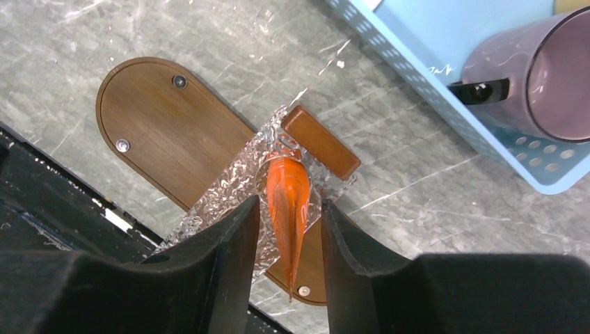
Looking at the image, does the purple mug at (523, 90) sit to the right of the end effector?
yes
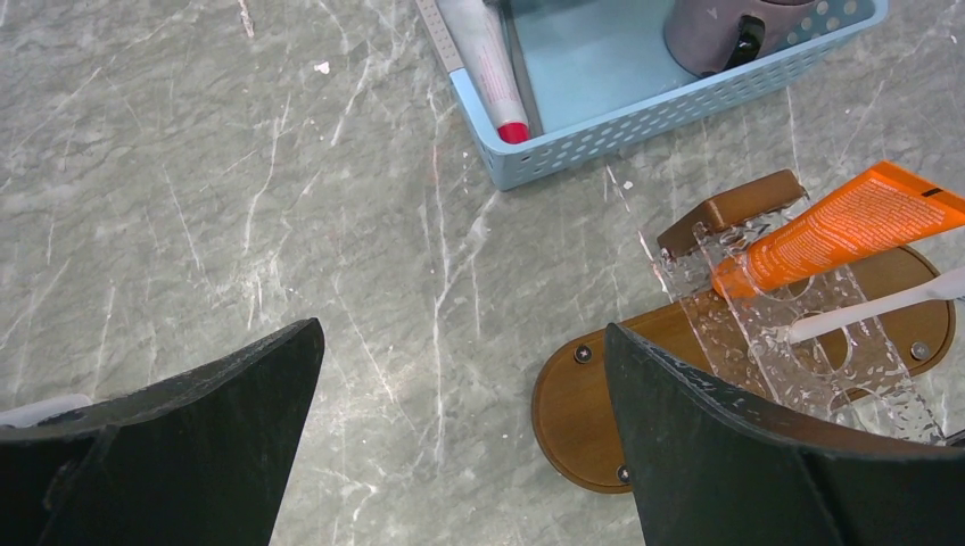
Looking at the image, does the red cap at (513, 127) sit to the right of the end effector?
yes
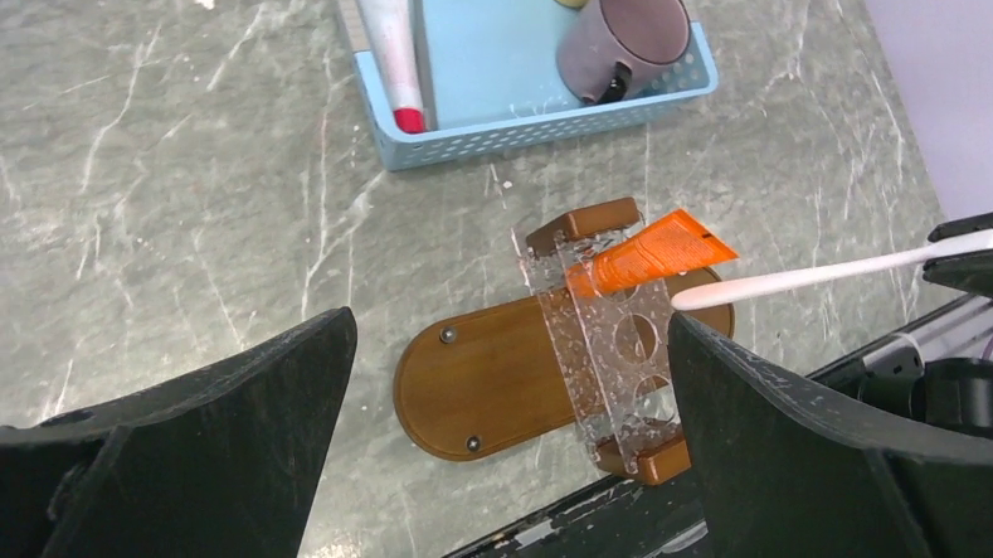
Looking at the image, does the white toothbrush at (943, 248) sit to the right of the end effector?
yes
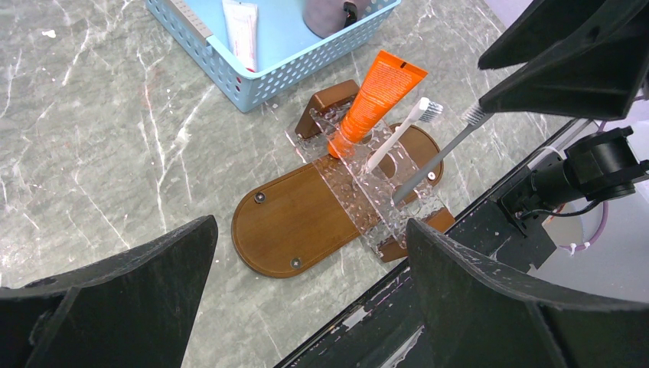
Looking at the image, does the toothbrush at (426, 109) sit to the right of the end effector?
yes
